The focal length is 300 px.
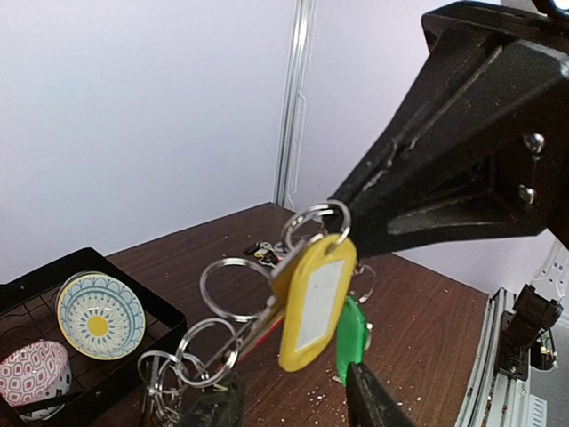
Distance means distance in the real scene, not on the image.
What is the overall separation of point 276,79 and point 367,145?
0.330m

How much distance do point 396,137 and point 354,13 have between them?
831 millimetres

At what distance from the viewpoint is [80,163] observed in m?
0.470

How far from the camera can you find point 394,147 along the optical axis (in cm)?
7.5

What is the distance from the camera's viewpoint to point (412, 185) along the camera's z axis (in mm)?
70

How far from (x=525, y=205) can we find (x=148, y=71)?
25.69 inches

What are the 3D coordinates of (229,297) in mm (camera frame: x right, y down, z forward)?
(-113, 134, 516)

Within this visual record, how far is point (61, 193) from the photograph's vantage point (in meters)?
0.455

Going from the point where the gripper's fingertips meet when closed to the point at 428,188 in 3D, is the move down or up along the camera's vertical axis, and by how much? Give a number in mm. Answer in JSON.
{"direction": "up", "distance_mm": 61}

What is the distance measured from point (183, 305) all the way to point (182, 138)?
0.382m

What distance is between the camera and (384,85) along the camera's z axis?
0.698 meters

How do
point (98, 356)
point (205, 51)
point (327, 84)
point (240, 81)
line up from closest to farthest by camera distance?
point (98, 356), point (205, 51), point (240, 81), point (327, 84)

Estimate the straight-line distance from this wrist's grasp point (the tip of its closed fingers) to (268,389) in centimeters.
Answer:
31.0

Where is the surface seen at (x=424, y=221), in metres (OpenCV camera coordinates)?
(0.040, 0.000, 0.085)

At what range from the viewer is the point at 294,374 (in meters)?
0.381

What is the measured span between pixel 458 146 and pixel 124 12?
64.0 centimetres

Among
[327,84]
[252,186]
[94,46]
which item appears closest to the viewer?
[94,46]

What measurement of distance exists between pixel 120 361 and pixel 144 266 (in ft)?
0.840

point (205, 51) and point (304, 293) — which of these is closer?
point (304, 293)

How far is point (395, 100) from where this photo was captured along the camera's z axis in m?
0.693

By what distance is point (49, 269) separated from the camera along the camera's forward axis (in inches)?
15.54

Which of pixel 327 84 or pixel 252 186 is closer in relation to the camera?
pixel 327 84

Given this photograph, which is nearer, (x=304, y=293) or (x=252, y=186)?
(x=304, y=293)

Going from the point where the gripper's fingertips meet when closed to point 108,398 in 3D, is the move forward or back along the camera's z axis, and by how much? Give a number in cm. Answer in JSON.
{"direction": "forward", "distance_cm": 16.3}

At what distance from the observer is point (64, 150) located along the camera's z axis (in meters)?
0.435

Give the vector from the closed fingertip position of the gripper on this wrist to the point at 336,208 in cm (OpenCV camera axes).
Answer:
(1.1, -5.6, -1.3)

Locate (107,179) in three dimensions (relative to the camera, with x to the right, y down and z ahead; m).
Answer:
(-0.380, -0.088, 0.528)
